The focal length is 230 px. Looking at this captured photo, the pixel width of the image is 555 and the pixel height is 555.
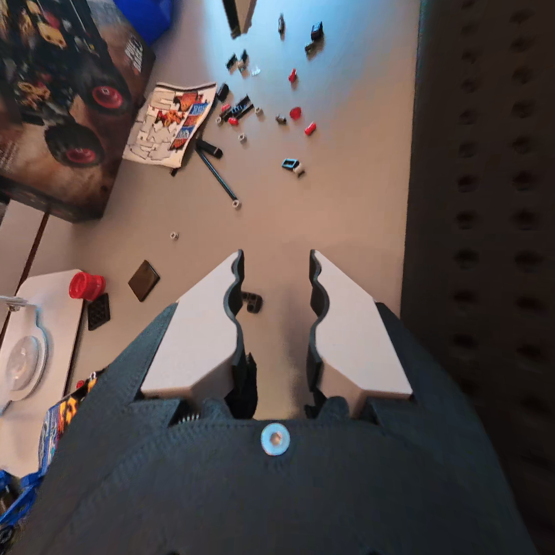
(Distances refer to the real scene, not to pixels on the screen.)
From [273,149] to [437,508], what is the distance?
0.24 meters

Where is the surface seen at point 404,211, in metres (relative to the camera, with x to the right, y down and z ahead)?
(0.086, -0.045, 0.159)

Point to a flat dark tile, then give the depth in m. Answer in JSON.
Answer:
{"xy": [144, 279], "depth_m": 0.242}

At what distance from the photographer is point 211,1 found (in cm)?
31.9

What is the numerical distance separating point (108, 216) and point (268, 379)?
0.29 metres

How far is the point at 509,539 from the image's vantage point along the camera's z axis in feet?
0.13

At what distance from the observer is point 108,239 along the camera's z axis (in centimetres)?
28.9

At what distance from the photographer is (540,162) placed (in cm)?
11.7

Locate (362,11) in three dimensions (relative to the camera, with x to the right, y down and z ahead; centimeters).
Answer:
(7.7, -24.0, 21.1)

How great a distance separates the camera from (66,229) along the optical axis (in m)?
0.34

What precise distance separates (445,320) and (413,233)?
54 mm

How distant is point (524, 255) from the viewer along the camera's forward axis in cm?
11.2

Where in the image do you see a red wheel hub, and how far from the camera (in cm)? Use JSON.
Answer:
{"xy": [87, 285], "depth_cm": 25.3}

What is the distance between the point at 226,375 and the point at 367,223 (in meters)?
0.14

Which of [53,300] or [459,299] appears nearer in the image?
[459,299]

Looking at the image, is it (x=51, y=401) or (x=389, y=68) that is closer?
(x=389, y=68)

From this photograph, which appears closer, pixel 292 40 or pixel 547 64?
pixel 547 64

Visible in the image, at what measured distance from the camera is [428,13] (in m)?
0.17

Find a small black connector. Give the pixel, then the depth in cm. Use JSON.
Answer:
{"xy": [253, 302], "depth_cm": 18.0}

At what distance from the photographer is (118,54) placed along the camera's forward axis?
302 millimetres
